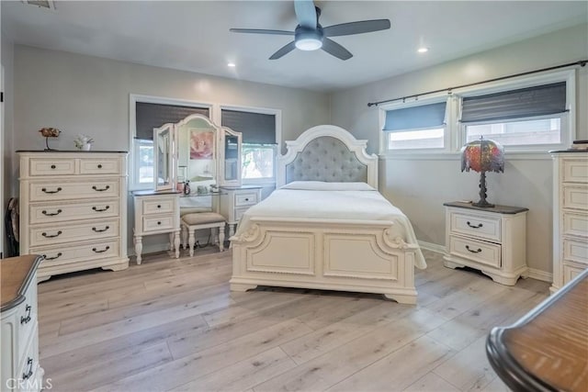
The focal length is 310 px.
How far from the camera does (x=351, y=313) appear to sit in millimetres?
2492

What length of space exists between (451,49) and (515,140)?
128 centimetres

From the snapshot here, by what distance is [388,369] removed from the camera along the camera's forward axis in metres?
1.80

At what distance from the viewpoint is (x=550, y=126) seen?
3.22 metres

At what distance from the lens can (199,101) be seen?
4.49m

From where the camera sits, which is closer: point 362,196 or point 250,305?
point 250,305

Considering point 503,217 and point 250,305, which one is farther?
point 503,217

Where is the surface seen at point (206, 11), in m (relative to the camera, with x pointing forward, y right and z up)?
(2.70, -0.77, 1.62)

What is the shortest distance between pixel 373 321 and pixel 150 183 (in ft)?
11.2

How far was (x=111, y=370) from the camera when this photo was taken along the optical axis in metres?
1.80

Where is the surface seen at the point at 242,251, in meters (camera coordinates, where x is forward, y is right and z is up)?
(2.94, -0.50, -0.53)

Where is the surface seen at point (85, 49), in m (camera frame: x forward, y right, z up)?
(3.54, -2.40, 1.69)

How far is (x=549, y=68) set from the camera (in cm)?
308

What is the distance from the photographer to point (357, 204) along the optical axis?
3.08 metres

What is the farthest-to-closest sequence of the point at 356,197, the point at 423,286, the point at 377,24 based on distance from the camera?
the point at 356,197
the point at 423,286
the point at 377,24

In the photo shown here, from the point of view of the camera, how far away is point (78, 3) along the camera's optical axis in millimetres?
2549

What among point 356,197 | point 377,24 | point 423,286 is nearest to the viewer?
point 377,24

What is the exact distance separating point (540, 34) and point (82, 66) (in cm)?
510

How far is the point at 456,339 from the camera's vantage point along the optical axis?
2.13 metres

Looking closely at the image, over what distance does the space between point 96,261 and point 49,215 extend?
67 centimetres

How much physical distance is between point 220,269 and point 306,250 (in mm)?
1262

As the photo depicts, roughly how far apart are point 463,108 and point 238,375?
12.8 feet

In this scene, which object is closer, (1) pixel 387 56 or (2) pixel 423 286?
(2) pixel 423 286
